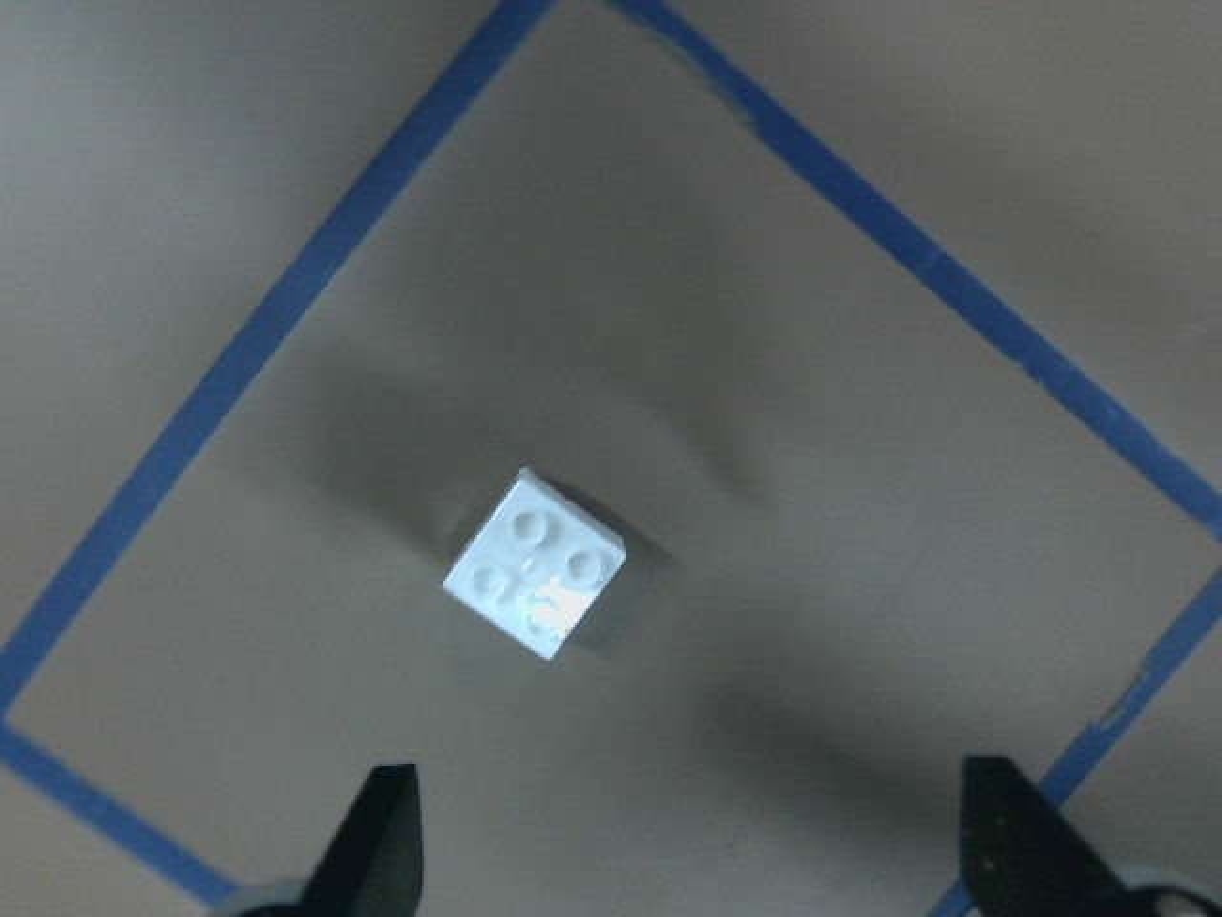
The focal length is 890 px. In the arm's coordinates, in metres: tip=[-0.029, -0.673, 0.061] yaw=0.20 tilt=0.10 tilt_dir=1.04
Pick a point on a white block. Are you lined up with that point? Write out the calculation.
White block: pixel (537, 564)
Going straight down, the gripper lands at: (652, 681)
Error right in the image ≈ -0.028 m
Error up in the image ≈ 0.031 m
Image right, in the arm's axes = (cos(yaw), sin(yaw)) = (cos(0.20), sin(0.20)) = (0.980, 0.199)
Image up, in the arm's axes = (-sin(yaw), cos(yaw)) = (-0.199, 0.980)
Move = error right · image right + error up · image up = -0.028 · (0.980, 0.199) + 0.031 · (-0.199, 0.980) = (-0.034, 0.025) m
Target = tip + move = (-0.029, -0.673) + (-0.034, 0.025) = (-0.063, -0.648) m
Length of the move = √((-0.034)² + 0.025²) = 0.042 m
Lined up (within 0.02 m)? 0.042 ≥ 0.02, so no
